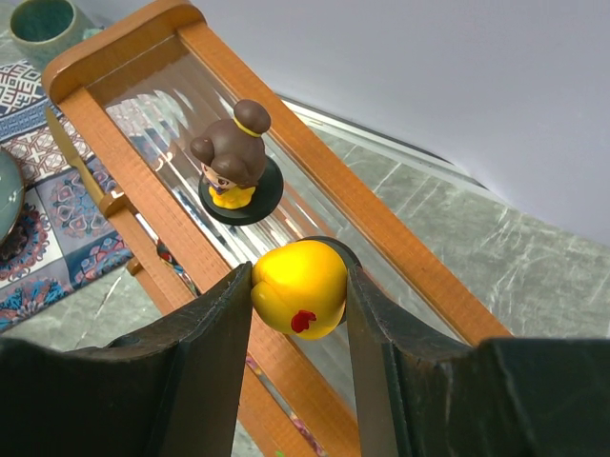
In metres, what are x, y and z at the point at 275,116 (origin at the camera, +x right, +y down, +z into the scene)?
(-0.022, -0.065, 0.223)

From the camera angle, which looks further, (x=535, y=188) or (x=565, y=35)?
(x=535, y=188)

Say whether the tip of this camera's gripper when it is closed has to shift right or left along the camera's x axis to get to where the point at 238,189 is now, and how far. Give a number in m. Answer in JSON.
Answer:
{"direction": "left", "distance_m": 0.032}

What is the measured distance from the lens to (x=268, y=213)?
0.205m

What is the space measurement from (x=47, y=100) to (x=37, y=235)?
8.52 inches

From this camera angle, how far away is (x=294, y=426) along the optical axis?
292 millimetres

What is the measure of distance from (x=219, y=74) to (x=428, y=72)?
0.906 feet

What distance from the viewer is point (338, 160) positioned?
0.215 meters

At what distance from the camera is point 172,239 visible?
7.78 inches

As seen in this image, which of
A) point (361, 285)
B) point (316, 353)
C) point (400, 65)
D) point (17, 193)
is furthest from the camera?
point (17, 193)

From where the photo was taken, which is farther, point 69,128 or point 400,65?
point 69,128

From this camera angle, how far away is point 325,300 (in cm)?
13.1

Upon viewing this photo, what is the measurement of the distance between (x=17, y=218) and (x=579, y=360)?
23.76 inches

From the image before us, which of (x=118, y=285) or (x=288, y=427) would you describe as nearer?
(x=288, y=427)

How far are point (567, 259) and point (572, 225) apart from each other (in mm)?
47

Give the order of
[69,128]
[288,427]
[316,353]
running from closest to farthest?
1. [316,353]
2. [288,427]
3. [69,128]

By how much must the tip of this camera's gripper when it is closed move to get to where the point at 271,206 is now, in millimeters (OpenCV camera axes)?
(-17, -30, 56)

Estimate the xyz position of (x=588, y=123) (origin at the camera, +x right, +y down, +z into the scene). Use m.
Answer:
(0.275, -0.103, 0.368)

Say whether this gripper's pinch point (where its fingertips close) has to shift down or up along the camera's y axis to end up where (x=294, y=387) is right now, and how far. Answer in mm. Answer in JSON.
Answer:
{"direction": "down", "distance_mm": 58}

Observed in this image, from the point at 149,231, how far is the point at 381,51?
318 millimetres

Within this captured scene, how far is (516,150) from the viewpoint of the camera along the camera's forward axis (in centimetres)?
45.7

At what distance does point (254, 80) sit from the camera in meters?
0.232

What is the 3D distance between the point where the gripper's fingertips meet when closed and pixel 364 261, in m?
0.062

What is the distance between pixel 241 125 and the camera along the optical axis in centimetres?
15.8

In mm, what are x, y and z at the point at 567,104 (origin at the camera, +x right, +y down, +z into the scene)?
(249, -119, 361)

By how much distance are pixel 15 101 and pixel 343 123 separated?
498mm

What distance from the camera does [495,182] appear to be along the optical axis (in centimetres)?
52.6
